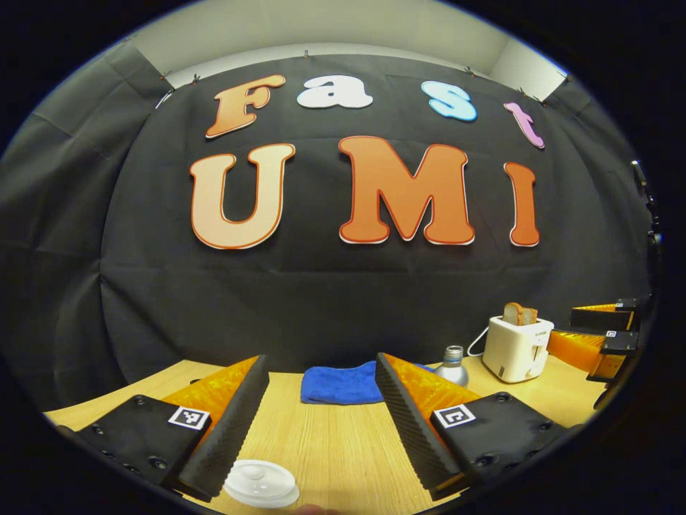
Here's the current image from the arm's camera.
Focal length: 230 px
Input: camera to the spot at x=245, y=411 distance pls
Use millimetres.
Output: 79 mm
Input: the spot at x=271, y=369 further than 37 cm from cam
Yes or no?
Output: yes
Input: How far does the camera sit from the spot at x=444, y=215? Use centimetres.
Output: 52.8 cm
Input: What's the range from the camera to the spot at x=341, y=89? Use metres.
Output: 0.532 m
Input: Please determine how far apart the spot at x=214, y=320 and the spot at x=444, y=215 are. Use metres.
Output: 0.679 m
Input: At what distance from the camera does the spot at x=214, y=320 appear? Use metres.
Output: 0.530 m
